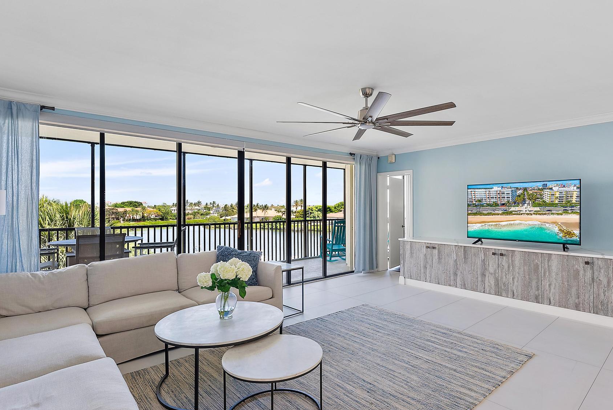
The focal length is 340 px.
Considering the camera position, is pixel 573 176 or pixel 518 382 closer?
pixel 518 382

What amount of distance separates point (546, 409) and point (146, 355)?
3.24 m

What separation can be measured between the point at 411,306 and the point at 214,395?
2859 mm

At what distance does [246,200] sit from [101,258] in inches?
79.1

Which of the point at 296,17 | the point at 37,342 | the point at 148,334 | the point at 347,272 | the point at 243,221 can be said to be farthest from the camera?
the point at 347,272

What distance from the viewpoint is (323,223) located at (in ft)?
20.0

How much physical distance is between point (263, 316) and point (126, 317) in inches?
48.3

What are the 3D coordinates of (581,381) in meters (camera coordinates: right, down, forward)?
(2.12, 1.36, 2.46)

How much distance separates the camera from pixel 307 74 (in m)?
2.90

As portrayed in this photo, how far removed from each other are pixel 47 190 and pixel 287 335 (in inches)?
138

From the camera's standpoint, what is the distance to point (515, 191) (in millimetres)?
4533

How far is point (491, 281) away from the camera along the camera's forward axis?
4.56m

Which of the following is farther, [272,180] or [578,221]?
[272,180]

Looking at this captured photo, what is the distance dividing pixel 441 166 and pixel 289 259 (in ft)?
10.0

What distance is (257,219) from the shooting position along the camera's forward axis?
561cm

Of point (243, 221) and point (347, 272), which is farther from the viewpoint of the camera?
point (347, 272)

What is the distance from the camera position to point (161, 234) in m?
4.94

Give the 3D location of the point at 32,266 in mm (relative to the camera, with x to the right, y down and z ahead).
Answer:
(-2691, 613, 3525)

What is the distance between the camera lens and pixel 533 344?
318cm

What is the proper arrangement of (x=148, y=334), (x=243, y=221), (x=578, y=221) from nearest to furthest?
(x=148, y=334) < (x=578, y=221) < (x=243, y=221)

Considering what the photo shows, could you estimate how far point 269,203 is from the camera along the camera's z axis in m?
5.62

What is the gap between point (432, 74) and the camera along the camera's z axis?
2.83m

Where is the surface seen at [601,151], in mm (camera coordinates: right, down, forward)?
(3694, -675, 4036)
